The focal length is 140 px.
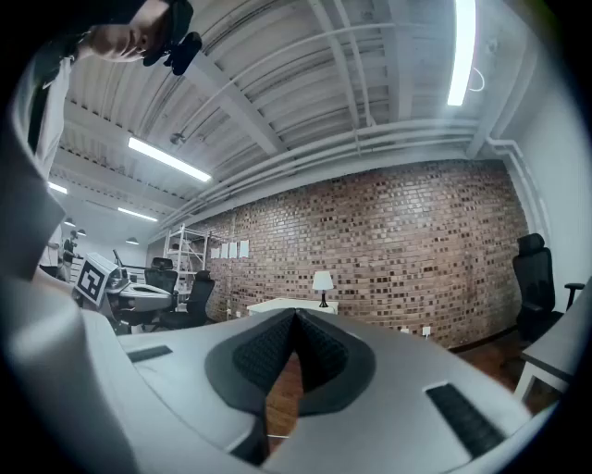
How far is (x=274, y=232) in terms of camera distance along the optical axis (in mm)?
2016

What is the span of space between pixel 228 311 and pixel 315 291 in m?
1.628

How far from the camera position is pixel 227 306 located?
2146 mm

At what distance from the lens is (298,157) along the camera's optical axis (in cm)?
196.7

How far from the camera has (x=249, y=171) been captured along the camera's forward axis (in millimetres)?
1844

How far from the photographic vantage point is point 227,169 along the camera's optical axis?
2.281 m

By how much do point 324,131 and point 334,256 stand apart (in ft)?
5.421

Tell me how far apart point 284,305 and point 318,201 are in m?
1.334

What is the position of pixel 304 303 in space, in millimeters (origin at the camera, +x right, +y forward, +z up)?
(109, 1456, -758)

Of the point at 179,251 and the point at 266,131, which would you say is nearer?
the point at 266,131

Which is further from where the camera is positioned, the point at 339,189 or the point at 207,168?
the point at 207,168

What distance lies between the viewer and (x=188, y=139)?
4.892ft

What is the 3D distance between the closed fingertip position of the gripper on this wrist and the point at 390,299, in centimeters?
158.9

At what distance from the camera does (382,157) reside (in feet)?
4.968

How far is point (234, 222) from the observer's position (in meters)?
2.486

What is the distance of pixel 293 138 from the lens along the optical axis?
5.699 feet

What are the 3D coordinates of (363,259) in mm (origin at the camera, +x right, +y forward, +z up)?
(741, 1416, -268)

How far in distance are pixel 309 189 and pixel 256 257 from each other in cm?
127.7

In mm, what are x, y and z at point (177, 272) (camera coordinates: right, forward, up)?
(-1791, 1708, -571)

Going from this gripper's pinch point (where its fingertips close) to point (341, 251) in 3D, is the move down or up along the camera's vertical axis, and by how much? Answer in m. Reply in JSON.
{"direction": "down", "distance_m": 0.133}

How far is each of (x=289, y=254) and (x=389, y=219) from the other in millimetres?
1294

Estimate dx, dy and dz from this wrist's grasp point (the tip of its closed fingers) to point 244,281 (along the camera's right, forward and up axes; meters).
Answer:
(-0.790, 1.969, -0.689)

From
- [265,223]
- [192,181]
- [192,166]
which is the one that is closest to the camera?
[192,166]

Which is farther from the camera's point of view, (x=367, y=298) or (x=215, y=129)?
(x=215, y=129)

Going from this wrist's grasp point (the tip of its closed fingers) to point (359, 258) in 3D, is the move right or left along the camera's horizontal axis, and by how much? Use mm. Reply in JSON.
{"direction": "right", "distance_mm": 712}

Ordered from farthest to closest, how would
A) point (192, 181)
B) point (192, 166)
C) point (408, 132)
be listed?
1. point (192, 181)
2. point (192, 166)
3. point (408, 132)

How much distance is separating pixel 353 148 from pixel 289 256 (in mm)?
1633
